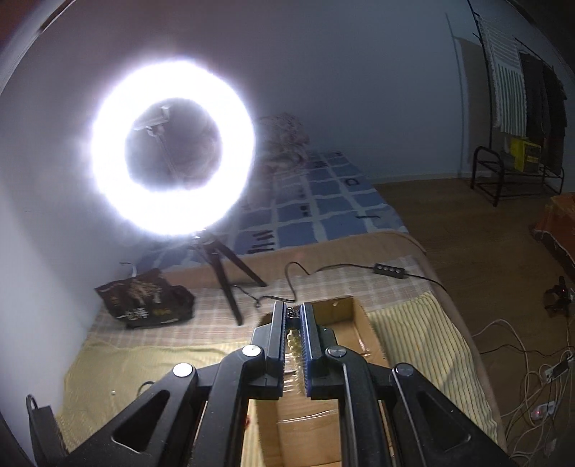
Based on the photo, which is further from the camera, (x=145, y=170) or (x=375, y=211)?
(x=375, y=211)

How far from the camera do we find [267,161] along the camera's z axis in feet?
3.386

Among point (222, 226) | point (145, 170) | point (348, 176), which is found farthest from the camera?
point (348, 176)

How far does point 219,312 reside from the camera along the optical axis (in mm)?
464

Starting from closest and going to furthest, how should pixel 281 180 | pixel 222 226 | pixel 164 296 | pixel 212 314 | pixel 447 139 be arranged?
pixel 164 296 < pixel 212 314 < pixel 222 226 < pixel 281 180 < pixel 447 139

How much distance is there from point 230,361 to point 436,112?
198.3 centimetres

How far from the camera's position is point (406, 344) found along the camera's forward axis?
307 millimetres

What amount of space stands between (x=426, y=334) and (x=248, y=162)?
0.397 meters

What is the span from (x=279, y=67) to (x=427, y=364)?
1651 mm

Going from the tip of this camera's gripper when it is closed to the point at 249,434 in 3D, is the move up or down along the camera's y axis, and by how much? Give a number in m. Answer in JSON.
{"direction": "down", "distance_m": 0.241}

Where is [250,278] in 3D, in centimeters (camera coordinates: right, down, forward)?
(-9.4, 7.1, 53.3)

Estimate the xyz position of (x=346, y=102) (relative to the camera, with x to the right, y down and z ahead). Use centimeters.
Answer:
(40.3, -102.2, 125.5)

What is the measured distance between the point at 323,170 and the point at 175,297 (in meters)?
0.976

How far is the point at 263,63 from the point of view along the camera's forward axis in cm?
108.0

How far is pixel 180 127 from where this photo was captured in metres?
0.246

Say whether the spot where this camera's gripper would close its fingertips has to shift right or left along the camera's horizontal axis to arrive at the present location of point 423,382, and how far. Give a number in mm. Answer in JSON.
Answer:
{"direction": "right", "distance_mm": 43}

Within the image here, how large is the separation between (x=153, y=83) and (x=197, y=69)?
6.3 centimetres

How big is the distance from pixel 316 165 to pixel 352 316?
102.6 centimetres

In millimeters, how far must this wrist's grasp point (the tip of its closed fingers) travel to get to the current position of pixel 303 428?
245

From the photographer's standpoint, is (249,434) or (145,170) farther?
(145,170)

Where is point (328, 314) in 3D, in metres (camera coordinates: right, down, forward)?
(0.069, 0.111, 0.368)

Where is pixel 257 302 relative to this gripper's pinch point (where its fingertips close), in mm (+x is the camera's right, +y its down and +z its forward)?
(-70, 78, 339)

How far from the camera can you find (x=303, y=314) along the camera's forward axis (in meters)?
0.107

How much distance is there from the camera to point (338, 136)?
1.415 m

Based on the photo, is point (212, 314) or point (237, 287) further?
point (237, 287)

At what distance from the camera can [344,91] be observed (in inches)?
47.28

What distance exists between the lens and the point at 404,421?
42 millimetres
